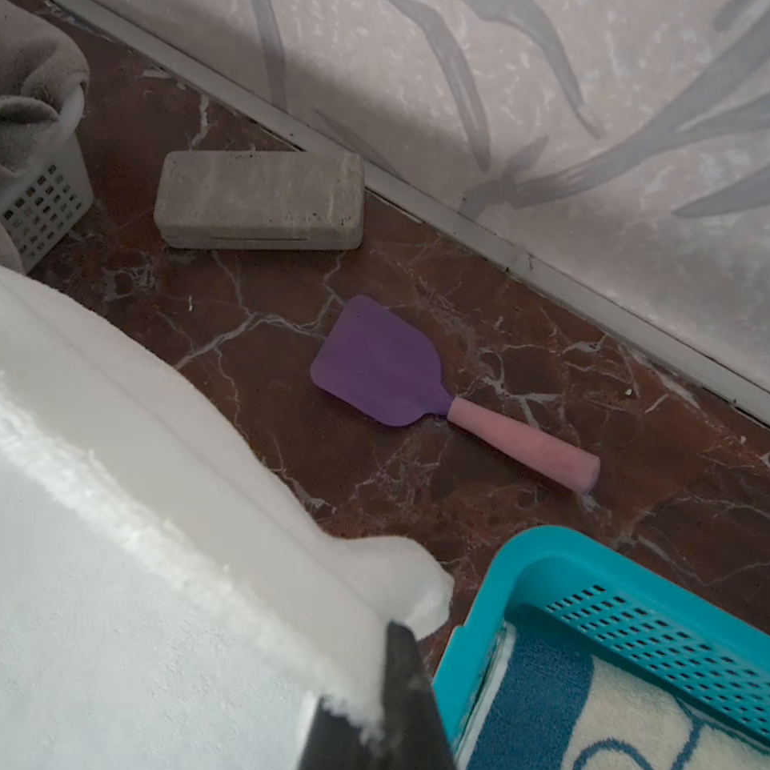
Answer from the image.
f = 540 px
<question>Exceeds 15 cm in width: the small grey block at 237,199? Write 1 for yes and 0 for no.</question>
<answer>0</answer>
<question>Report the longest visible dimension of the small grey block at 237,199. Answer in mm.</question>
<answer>roughly 161 mm</answer>
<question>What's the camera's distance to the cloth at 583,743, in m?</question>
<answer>roughly 0.304 m</answer>
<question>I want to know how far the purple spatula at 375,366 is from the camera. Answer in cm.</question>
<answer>roughly 38.8 cm</answer>
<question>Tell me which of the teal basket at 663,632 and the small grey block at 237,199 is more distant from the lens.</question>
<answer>the small grey block</answer>
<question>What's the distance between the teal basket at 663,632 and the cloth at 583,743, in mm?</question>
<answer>roughly 86 mm</answer>
